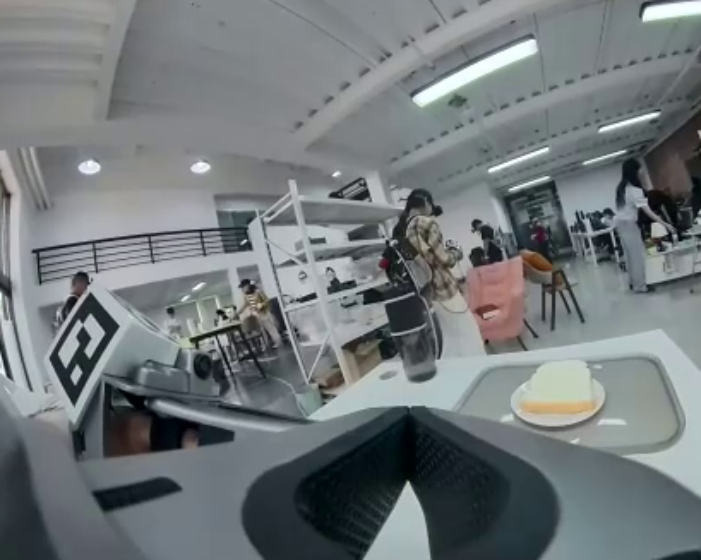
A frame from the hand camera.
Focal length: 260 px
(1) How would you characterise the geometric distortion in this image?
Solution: Strong wide-angle (fisheye) distortion
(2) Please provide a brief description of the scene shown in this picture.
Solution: A dark gripper is positioned before a white table holding a tray with bread on a plate, while several people stand or work in a spacious white room with shelving and chairs.
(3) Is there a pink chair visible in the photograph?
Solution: Yes, a pink chair is visible in the photograph.
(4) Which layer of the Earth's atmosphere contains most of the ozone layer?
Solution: The stratosphere
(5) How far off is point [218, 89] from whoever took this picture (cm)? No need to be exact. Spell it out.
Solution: One hundred ninety-one centimetres
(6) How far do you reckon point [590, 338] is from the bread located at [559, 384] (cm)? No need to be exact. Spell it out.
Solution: Two hundred nineteen centimetres
